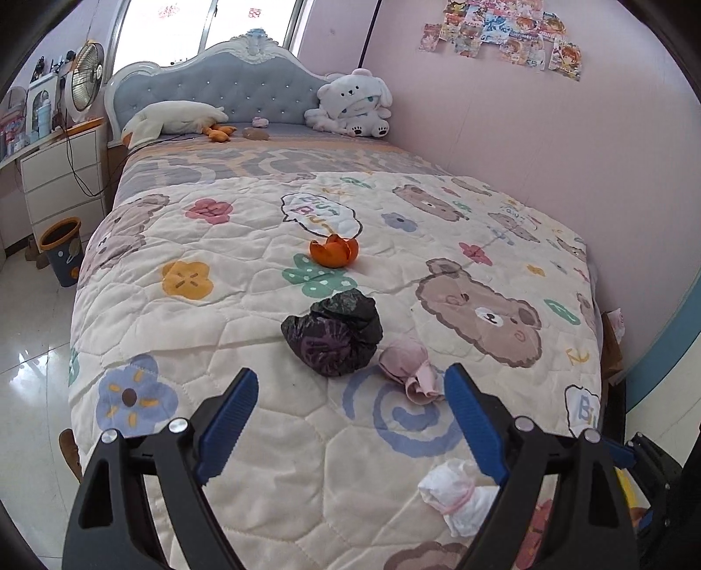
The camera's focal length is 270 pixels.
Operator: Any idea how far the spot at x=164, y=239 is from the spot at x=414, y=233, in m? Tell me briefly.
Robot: Measured in 3D, the distance from the spot at x=164, y=239 to the spot at x=414, y=233 is 0.441 metres.
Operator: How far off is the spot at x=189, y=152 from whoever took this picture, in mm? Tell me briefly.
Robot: The distance from the camera to the spot at x=189, y=152 is 773 millimetres.
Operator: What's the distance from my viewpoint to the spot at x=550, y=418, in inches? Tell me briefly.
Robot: The spot at x=550, y=418 lies at roughly 9.2 inches from the camera.
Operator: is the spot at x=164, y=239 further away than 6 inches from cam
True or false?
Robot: true
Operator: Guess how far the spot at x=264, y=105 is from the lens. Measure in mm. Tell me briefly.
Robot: The range from the camera to the spot at x=264, y=105 is 1497 millimetres.
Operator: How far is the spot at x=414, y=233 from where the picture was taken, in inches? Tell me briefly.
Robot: From the viewpoint of this photo, the spot at x=414, y=233 is 20.3 inches away.
